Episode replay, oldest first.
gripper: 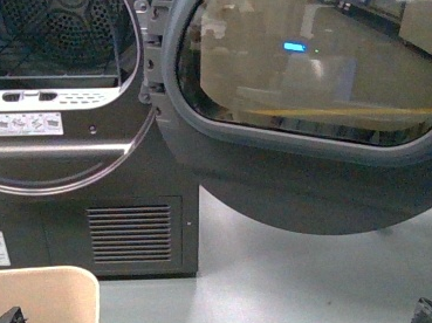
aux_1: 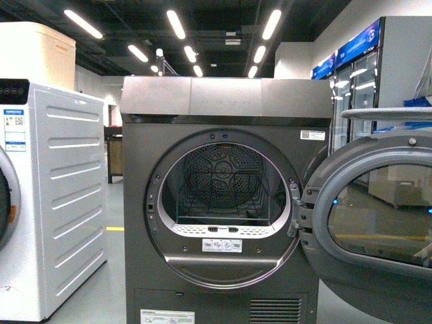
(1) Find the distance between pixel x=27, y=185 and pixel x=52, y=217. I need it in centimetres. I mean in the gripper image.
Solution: 7.5
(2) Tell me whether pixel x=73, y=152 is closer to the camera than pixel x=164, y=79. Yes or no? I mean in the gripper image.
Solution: No
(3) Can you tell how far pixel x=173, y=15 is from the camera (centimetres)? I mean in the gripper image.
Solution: 65.3
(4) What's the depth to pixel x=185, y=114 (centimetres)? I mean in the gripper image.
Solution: 69.1
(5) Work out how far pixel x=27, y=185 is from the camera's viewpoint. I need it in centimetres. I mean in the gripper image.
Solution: 83.1
